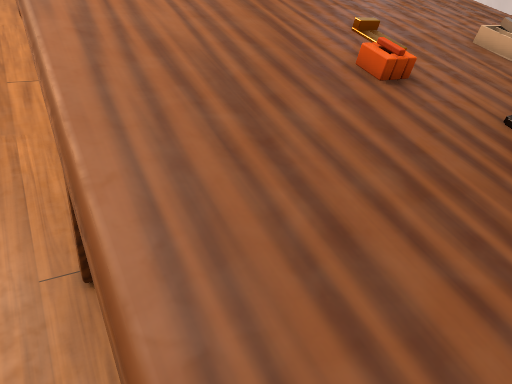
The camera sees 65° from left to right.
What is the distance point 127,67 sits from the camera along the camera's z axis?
0.478 m

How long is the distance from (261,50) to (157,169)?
330 millimetres

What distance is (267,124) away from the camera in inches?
16.93

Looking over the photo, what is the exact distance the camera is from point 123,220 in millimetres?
289

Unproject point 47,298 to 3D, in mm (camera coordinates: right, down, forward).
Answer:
(-551, 281, 1062)

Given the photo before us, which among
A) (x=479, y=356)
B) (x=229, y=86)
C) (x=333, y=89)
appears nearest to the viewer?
(x=479, y=356)

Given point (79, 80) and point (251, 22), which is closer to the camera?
point (79, 80)

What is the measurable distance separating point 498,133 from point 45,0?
665 millimetres

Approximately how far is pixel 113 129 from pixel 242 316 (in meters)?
0.224

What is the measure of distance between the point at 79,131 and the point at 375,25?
601 millimetres

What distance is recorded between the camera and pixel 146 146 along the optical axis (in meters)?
0.363

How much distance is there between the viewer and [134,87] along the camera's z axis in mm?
443

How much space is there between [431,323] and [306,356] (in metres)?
0.093

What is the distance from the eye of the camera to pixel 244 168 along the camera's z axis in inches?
14.27

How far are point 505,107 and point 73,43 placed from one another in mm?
600

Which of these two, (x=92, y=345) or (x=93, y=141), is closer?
(x=93, y=141)

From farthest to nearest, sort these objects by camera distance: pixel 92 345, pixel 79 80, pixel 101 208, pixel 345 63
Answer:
pixel 92 345 > pixel 345 63 > pixel 79 80 > pixel 101 208

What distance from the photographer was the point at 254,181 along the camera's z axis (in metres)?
0.350

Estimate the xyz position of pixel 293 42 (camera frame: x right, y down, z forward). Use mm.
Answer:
(60, -240, 646)

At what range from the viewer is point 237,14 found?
2.327 feet

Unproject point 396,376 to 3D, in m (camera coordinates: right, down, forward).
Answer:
(0.081, 0.107, 0.232)

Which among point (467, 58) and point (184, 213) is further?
point (467, 58)

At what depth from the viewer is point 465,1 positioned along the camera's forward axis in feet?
3.860
